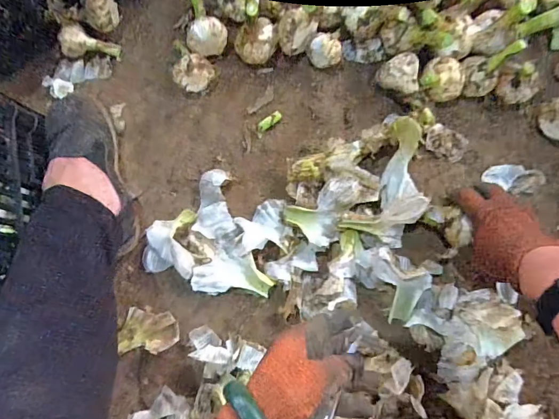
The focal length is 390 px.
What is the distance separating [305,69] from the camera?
0.53m

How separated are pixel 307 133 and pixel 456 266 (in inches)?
10.27

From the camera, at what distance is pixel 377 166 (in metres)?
0.52

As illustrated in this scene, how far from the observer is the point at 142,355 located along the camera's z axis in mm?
543

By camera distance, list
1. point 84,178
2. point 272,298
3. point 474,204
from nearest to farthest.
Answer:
1. point 474,204
2. point 84,178
3. point 272,298

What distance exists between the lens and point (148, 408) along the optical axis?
1.739 ft

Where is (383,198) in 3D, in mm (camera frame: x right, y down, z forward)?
(130, -14, 495)

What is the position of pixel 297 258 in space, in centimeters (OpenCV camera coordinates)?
(2.3, 6.4, 51.7)

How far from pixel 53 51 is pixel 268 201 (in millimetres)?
387

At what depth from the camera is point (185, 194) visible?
0.55 m

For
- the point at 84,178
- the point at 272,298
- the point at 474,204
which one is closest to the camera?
the point at 474,204

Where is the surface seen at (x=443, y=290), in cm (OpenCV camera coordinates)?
(20.7, 10.2, 49.6)

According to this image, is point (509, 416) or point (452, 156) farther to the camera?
point (452, 156)

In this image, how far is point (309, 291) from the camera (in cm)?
51.5

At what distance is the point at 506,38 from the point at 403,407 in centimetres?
47.1

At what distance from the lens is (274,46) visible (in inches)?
20.28

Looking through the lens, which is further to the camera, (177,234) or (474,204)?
(177,234)

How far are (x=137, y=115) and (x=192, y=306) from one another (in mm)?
279

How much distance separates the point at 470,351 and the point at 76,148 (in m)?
0.54

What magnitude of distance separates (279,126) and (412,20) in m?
0.21

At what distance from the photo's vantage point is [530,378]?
48.2cm

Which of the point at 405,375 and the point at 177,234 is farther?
the point at 177,234

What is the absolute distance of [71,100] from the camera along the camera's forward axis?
21.04 inches
